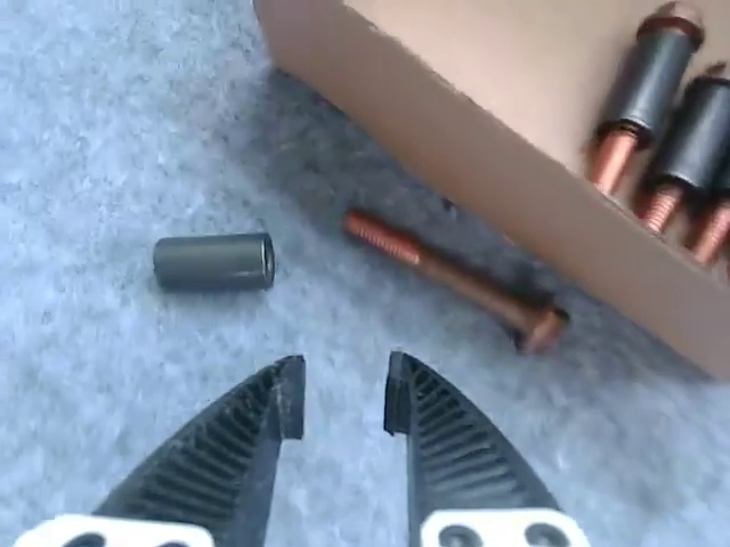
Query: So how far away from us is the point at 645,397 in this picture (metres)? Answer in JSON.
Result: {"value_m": 0.160}
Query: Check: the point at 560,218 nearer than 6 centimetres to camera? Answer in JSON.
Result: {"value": false}
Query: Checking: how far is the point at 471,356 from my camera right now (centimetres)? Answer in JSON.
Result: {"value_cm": 16.4}
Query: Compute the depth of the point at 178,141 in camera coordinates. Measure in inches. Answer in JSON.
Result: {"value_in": 7.0}
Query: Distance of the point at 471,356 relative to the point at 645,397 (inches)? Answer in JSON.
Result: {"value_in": 2.1}
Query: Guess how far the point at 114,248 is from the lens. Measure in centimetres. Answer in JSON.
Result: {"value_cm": 17.4}
